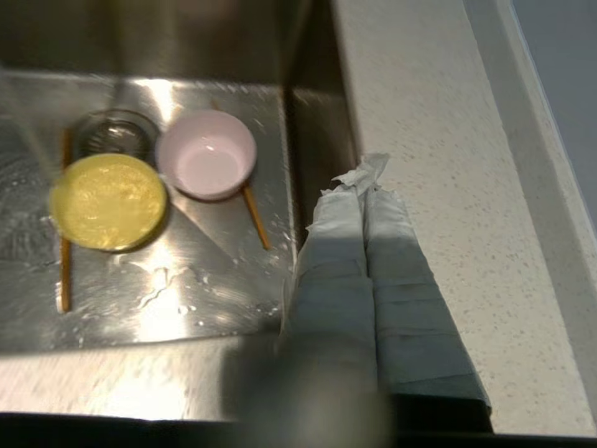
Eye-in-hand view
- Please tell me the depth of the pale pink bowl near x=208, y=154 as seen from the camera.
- around 543 millimeters
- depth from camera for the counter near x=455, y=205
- around 354 millimeters
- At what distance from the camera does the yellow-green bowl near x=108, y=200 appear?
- around 475 millimeters
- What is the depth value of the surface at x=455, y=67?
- around 414 millimeters
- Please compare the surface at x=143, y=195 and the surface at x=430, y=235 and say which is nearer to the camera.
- the surface at x=430, y=235
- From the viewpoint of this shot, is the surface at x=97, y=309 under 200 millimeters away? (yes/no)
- no
